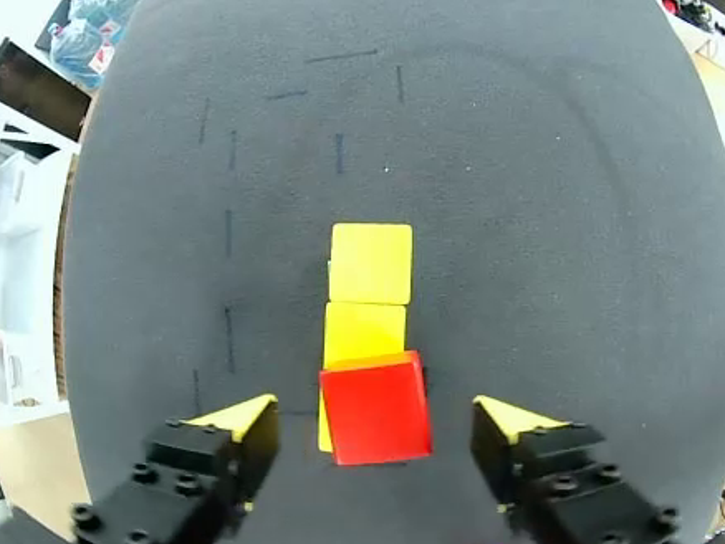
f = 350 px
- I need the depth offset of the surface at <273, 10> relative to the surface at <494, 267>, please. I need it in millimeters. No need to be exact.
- 51 millimetres
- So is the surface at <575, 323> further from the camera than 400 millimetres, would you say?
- no
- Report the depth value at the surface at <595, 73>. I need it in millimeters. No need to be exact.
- 213 millimetres
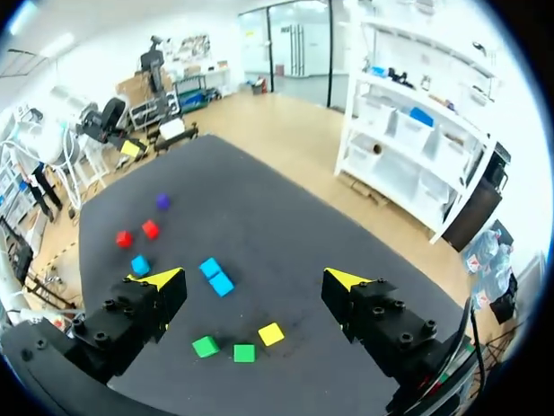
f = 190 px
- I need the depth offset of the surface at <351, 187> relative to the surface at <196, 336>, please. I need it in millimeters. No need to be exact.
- 1368 millimetres
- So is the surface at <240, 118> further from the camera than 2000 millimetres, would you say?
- yes
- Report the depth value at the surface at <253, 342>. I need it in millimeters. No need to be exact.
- 263 millimetres
